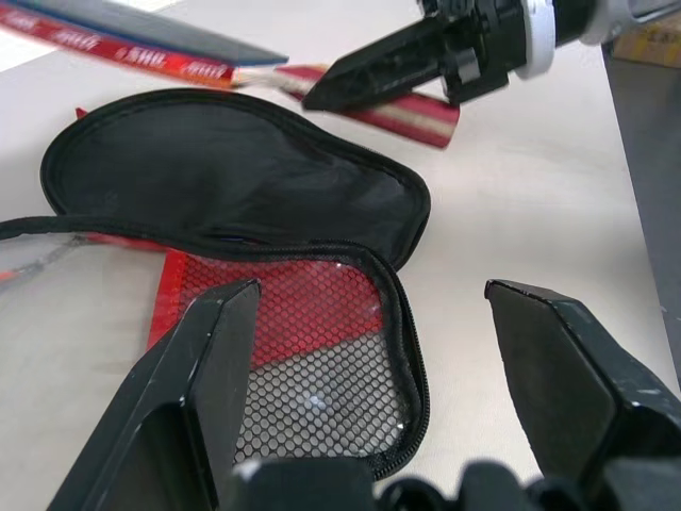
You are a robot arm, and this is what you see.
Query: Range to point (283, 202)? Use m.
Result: 0.276 m
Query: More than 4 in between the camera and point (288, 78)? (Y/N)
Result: Y
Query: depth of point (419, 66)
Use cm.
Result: 19.7 cm
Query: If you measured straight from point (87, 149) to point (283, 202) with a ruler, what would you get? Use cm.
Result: 16.7 cm
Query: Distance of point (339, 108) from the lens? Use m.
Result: 0.211 m
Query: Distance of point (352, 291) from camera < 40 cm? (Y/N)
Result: Y
